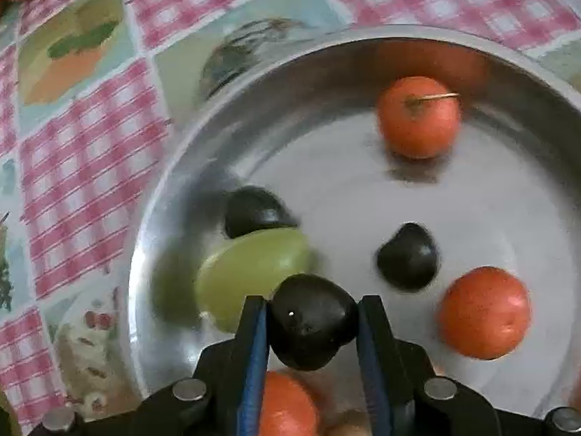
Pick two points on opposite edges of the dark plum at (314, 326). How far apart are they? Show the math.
True span: about 2.4 cm
Edges: (276, 288), (338, 350)
Span in pixels = sqrt((338 - 276)^2 + (350 - 288)^2) = 88 px
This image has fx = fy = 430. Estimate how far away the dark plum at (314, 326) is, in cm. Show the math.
Distance from the camera = focal length * true span / span in pixels = 430 * 2.4 / 88 = 11.7 cm
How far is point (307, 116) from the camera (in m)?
0.20
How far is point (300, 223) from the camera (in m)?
0.20
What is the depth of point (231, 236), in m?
0.19
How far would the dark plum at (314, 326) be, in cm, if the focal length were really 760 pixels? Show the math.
Distance from the camera = focal length * true span / span in pixels = 760 * 2.4 / 88 = 20.7 cm
